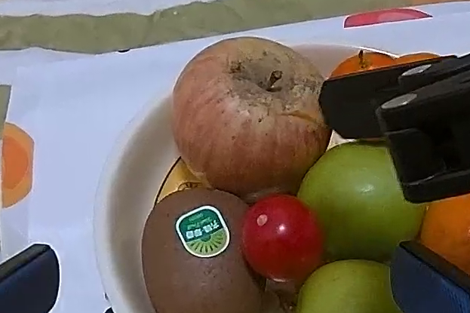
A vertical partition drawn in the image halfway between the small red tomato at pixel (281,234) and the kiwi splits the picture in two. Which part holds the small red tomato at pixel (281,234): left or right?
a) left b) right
b
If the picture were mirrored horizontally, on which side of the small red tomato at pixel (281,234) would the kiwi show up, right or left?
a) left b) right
b
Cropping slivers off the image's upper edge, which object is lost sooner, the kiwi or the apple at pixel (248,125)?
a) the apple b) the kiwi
a
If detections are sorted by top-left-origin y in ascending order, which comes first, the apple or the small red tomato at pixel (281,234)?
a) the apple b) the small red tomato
a
